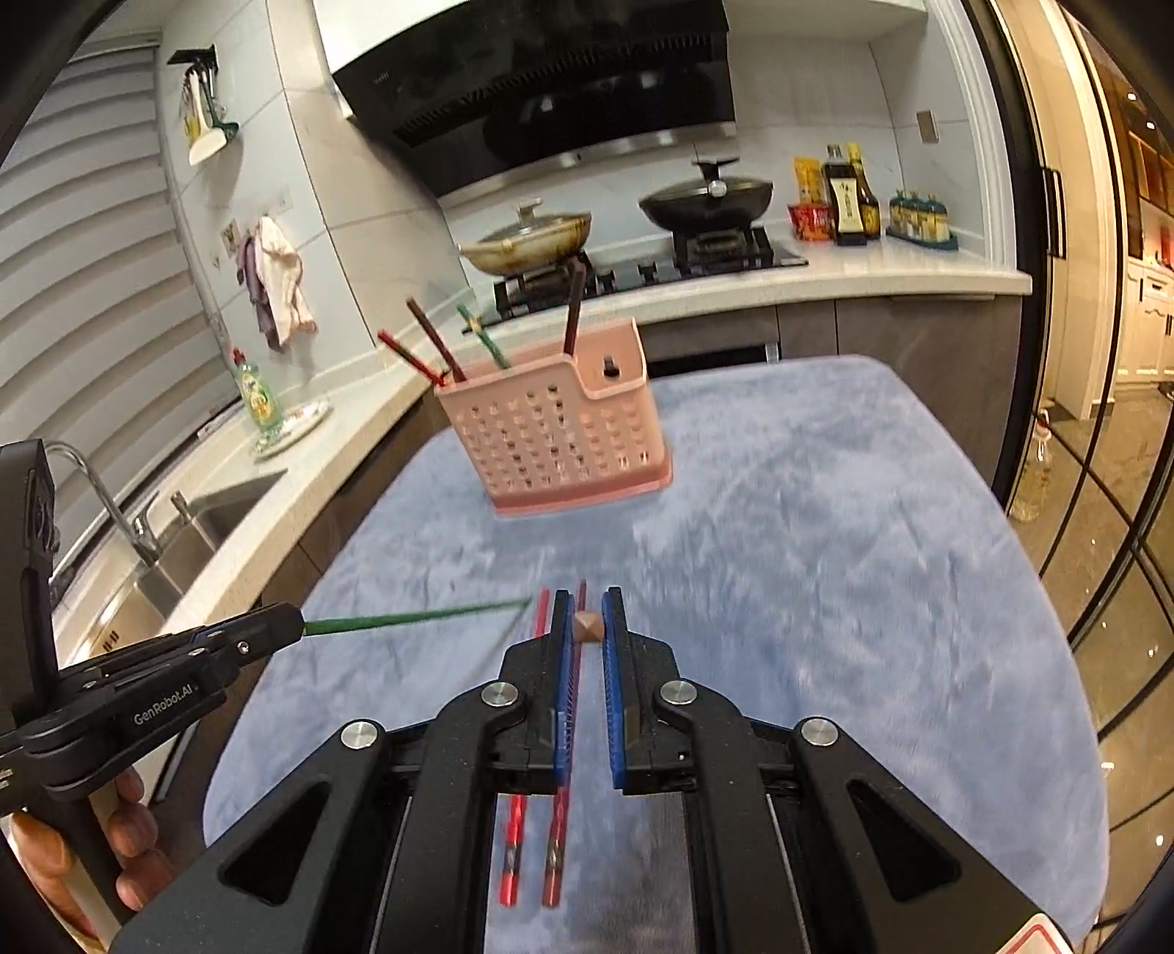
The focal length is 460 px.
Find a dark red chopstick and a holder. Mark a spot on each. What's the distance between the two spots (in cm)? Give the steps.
Dark red chopstick: pixel (556, 859), depth ≈ 18.2 cm
Holder: pixel (558, 434), depth ≈ 39.0 cm
Offset in the image plane ≈ 24.4 cm
Depth offset = 39.0 - 18.2 = 20.8 cm
Straight-line distance = √(offset in the image plane² + depth offset²) = √(24.4² + 20.8²) = 32.1 cm
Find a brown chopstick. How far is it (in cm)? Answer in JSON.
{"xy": [588, 626], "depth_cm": 11.8}
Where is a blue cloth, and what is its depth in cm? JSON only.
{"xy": [844, 588], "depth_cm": 26.6}
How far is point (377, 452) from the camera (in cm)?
68.2
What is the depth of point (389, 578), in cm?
42.8
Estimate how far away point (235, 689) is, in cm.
36.4
